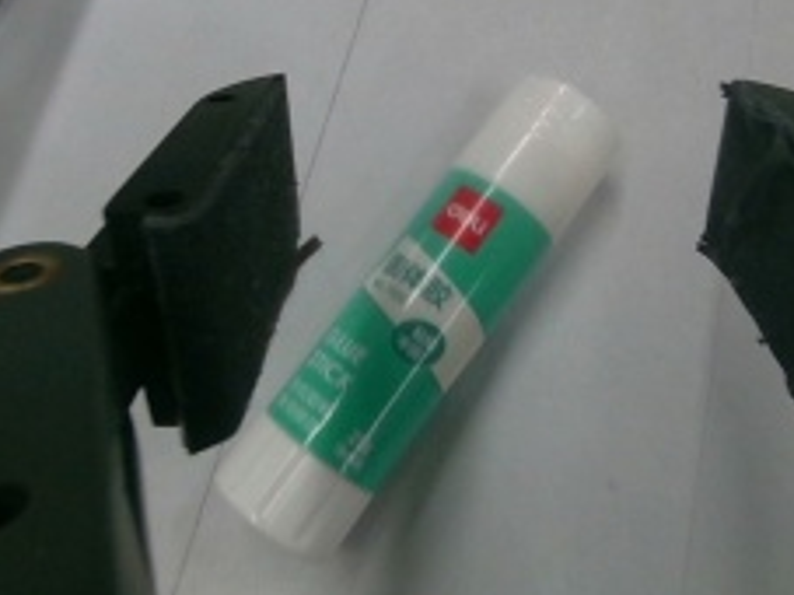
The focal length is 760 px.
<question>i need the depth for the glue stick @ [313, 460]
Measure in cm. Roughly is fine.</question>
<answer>12 cm.</answer>
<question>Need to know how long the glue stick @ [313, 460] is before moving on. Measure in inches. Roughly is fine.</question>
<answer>4 in.</answer>
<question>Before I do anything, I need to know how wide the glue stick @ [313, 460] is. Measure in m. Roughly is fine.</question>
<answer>0.02 m.</answer>
